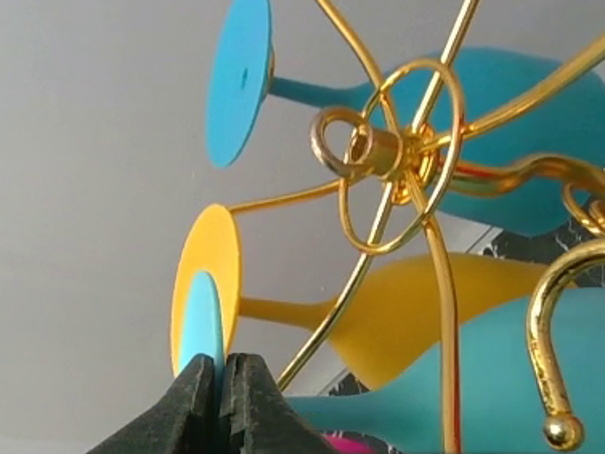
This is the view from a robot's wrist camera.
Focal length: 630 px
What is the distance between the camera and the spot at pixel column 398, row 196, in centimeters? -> ~18.9 cm.
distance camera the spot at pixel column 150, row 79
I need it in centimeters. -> ~48.3 cm.
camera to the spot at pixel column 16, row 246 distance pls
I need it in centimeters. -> ~59.6 cm.
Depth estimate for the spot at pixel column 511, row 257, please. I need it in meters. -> ~0.587 m.
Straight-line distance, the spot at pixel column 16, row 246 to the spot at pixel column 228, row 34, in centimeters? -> ~41.2 cm.
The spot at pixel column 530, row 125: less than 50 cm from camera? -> Yes.
